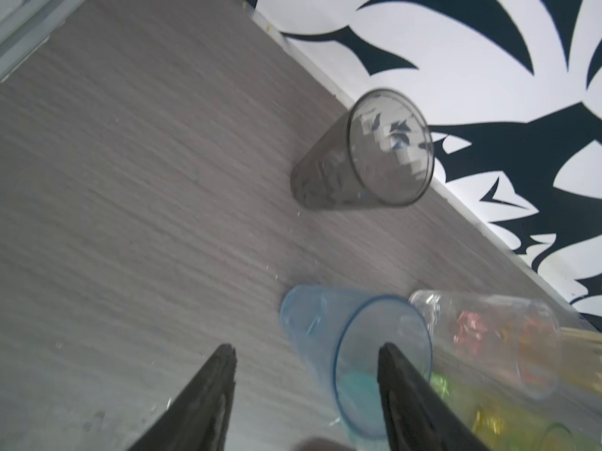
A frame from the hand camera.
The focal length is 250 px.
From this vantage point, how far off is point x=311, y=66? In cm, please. around 33.8 centimetres
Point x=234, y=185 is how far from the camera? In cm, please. around 27.7 centimetres
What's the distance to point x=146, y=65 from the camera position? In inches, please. around 9.8 inches
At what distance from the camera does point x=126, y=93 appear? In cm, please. around 24.2 centimetres
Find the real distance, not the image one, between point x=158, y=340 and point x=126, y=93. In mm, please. around 222 millimetres
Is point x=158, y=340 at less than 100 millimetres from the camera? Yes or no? no
